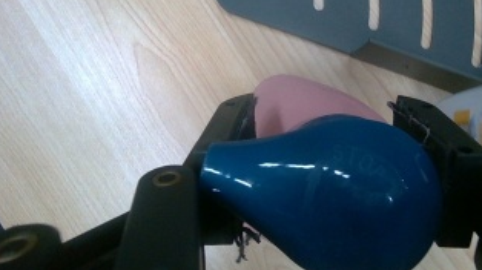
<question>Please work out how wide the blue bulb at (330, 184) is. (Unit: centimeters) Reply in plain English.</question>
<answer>The breadth of the blue bulb at (330, 184) is about 4.2 cm.</answer>
